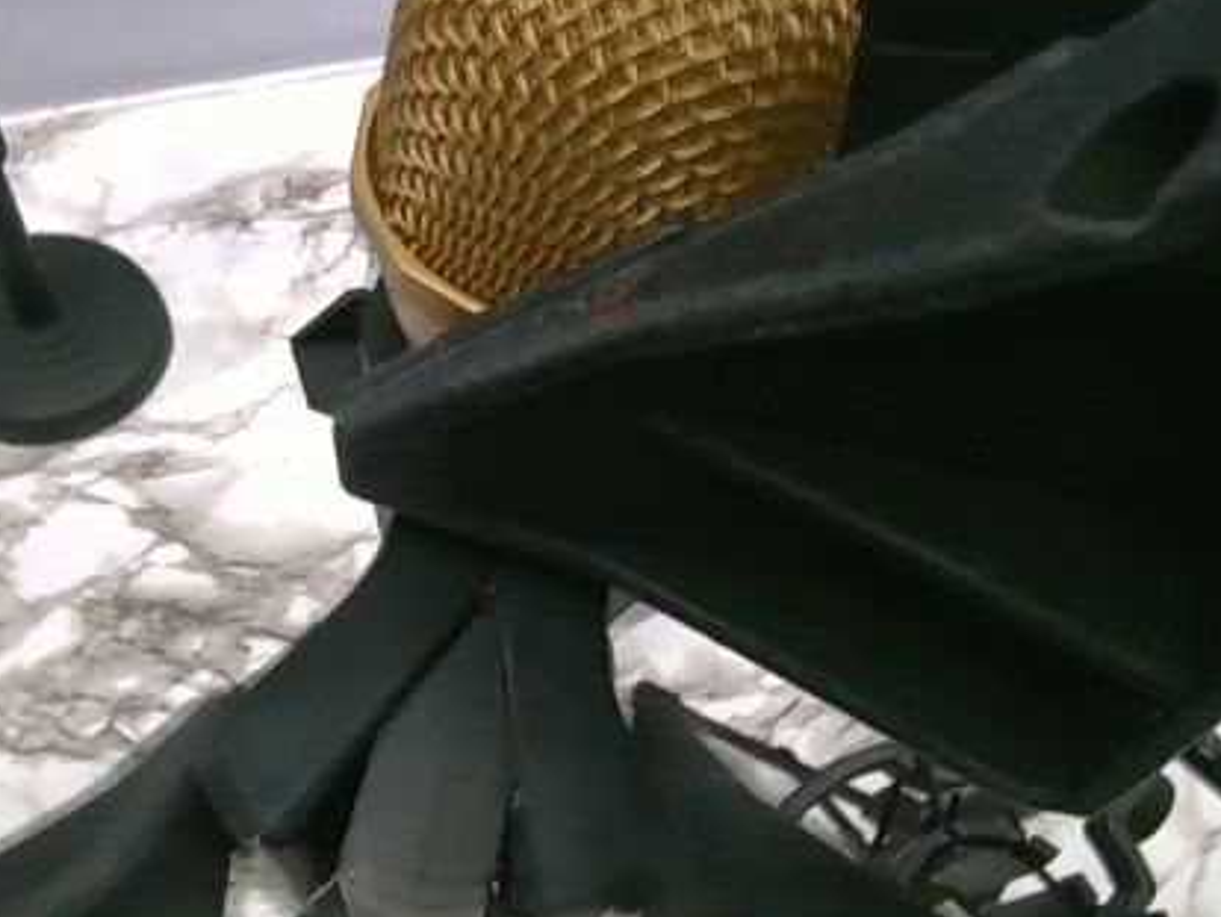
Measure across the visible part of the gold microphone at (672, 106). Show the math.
Physical size ≈ 4.4 cm
Edges: (367, 106), (844, 106)
Apparent size = 844 - 367 = 477 px
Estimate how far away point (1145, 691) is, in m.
0.090
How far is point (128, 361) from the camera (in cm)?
50.6
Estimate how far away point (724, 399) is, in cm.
9.4
